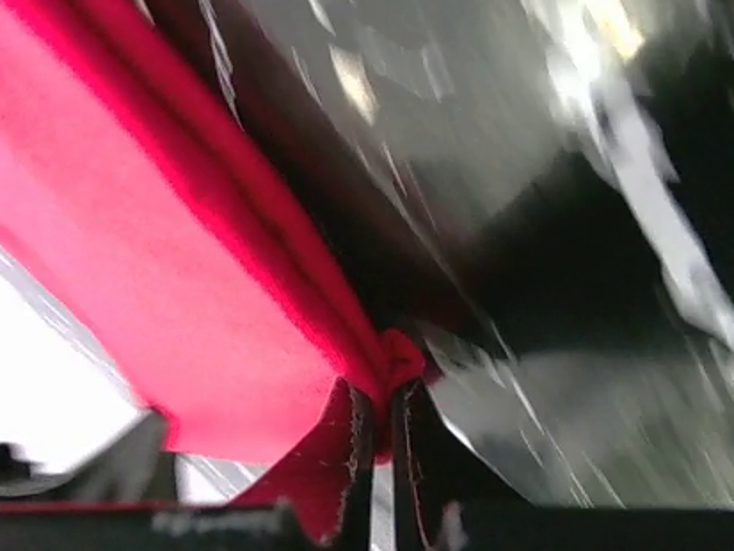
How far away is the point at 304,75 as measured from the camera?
10.7 cm

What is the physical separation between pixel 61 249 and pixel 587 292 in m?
0.164

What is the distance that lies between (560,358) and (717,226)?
4.3cm

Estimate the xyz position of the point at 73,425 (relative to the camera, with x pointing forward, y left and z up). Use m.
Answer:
(0.672, 0.281, -0.144)

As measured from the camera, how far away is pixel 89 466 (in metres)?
0.319

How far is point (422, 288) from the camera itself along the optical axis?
127 millimetres

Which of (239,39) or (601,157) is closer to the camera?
(601,157)

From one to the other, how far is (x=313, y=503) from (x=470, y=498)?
18 mm

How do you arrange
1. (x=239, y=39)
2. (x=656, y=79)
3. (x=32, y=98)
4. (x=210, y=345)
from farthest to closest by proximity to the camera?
(x=210, y=345) > (x=32, y=98) > (x=239, y=39) > (x=656, y=79)

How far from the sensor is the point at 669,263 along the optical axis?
0.083 meters

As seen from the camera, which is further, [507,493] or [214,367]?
[214,367]

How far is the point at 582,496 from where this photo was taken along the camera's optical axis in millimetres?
142

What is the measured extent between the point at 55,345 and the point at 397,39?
65.9 cm

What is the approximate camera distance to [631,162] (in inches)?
3.02

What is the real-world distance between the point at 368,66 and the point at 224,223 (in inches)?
1.70

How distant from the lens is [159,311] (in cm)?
19.4

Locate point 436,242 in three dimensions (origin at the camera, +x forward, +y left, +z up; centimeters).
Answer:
(11.4, -1.1, 0.5)

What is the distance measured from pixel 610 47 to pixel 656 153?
0.50 inches

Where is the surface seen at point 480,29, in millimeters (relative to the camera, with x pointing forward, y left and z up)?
(79, -13, 28)

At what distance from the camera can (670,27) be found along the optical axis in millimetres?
64

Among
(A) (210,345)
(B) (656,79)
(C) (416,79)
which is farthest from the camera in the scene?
(A) (210,345)

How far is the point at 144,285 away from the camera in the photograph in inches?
7.29
